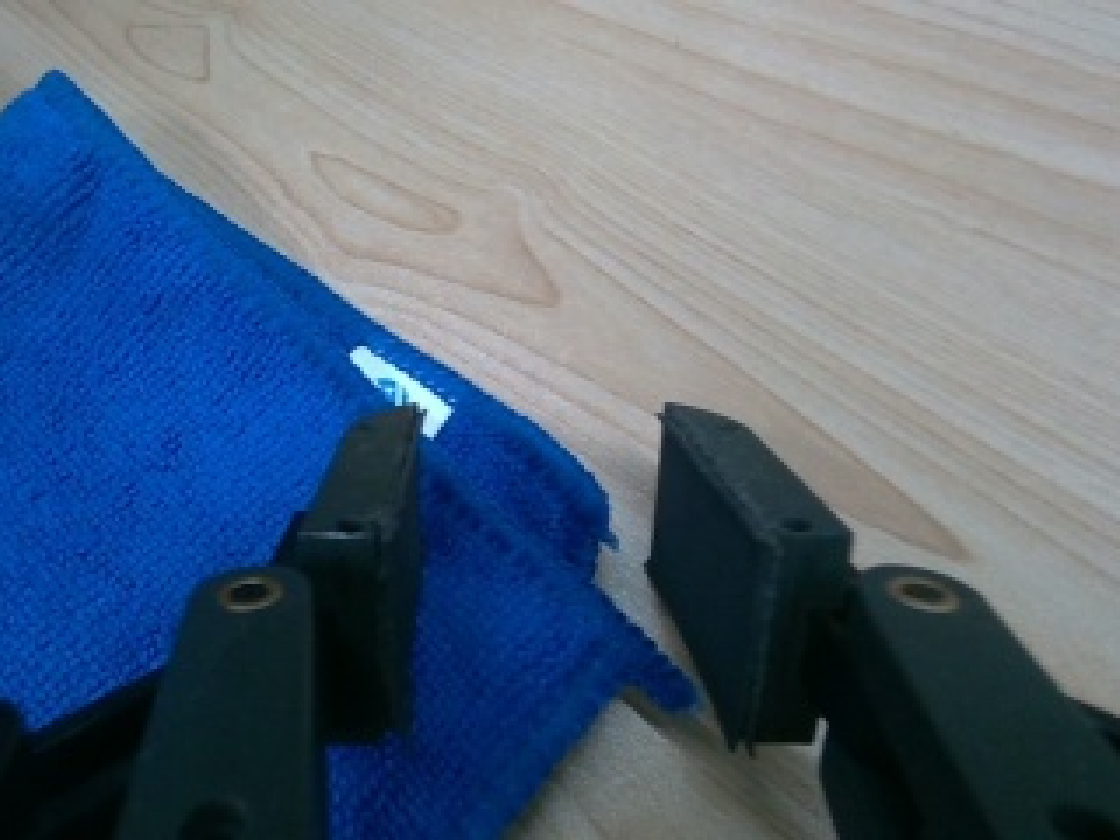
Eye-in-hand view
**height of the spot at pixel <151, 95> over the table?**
Its height is 0.0 centimeters.

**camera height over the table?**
It's 10.9 centimeters up.

